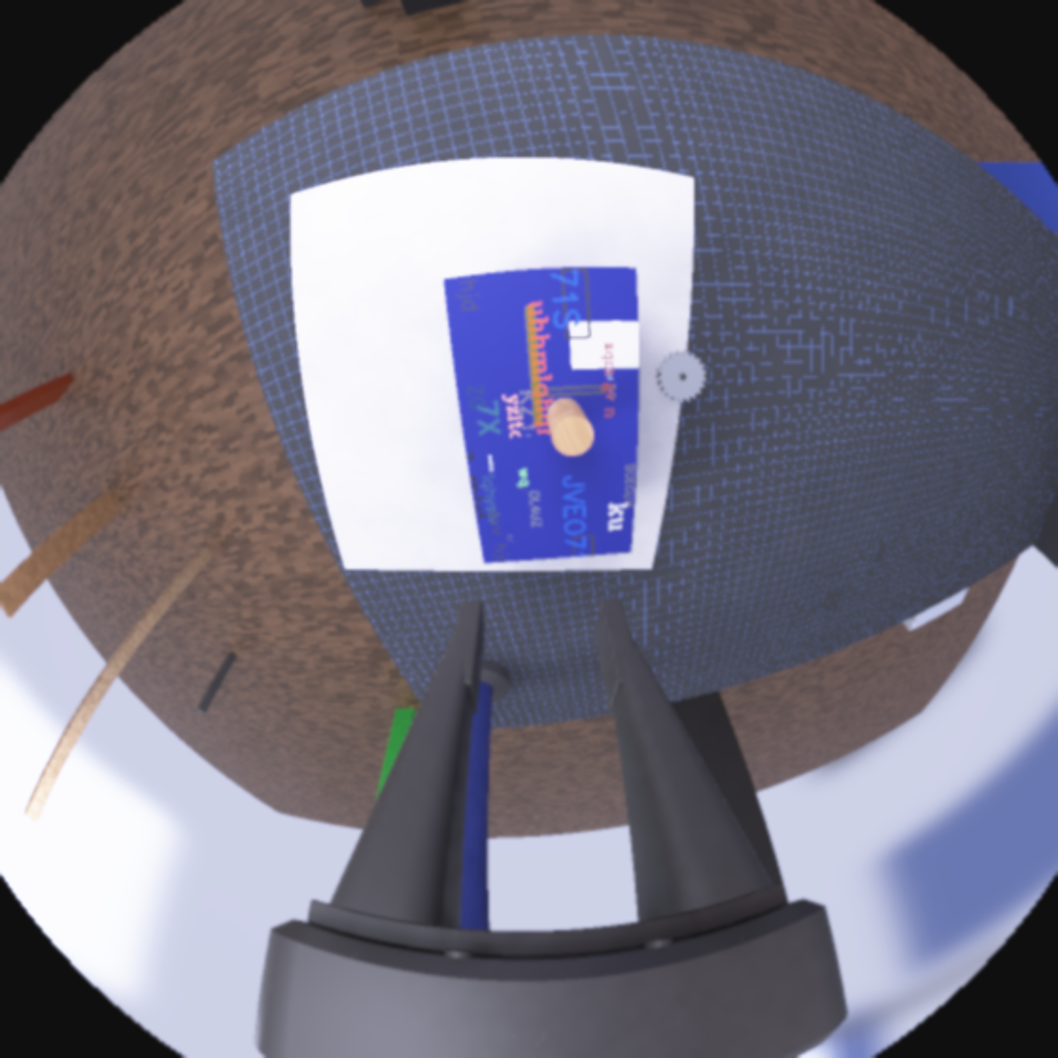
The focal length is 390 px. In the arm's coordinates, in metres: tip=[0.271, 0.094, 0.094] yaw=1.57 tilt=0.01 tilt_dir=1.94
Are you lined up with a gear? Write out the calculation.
Gear: at (675, 371)
Going straight down, the gripper lands at: (531, 453)
Offset right in the image ≈ 0.133 m
Offset up in the image ≈ 0.054 m
Image right, in the arm's axes = (cos(yaw), sin(yaw)) = (cos(1.57), sin(1.57)) = (0.001, 1.000)
Image up, in the arm's axes = (-sin(yaw), cos(yaw)) = (-1.000, 0.001)
Move = offset right * image right + offset up * image up = 0.133 * (0.001, 1.000) + 0.054 * (-1.000, 0.001) = (-0.054, 0.133) m
Target = tip + move = (0.271, 0.094) + (-0.054, 0.133) = (0.217, 0.227) m
Distance to move = sqrt((-0.054)^2 + 0.133^2) = 0.144 m
Lined up (within 0.02 m)? 0.144 >= 0.02, so no
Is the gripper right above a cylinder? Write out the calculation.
Cylinder: at (569, 427)
Going straight down, the gripper lands at: (531, 453)
Offset right in the image ≈ 0.020 m
Offset up in the image ≈ 0.033 m
Image right, in the arm's axes = (cos(yaw), sin(yaw)) = (cos(1.57), sin(1.57)) = (0.001, 1.000)
Image up, in the arm's axes = (-sin(yaw), cos(yaw)) = (-1.000, 0.001)
Move = offset right * image right + offset up * image up = 0.020 * (0.001, 1.000) + 0.033 * (-1.000, 0.001) = (-0.033, 0.020) m
Target = tip + move = (0.271, 0.094) + (-0.033, 0.020) = (0.238, 0.114) m
Distance to move = sqrt((-0.033)^2 + 0.020^2) = 0.039 m
Lined up (within 0.02 m)? 0.039 >= 0.02, so no
